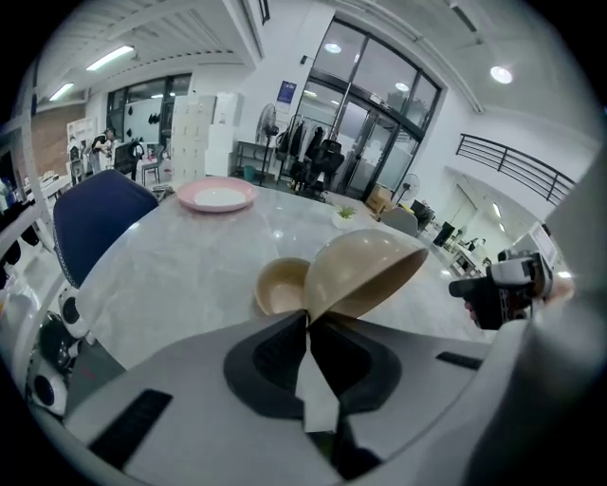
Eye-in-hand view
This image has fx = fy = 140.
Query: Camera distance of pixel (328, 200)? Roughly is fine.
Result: 3.2 m
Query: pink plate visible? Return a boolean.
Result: true
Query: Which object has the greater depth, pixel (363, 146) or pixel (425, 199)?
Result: pixel (425, 199)
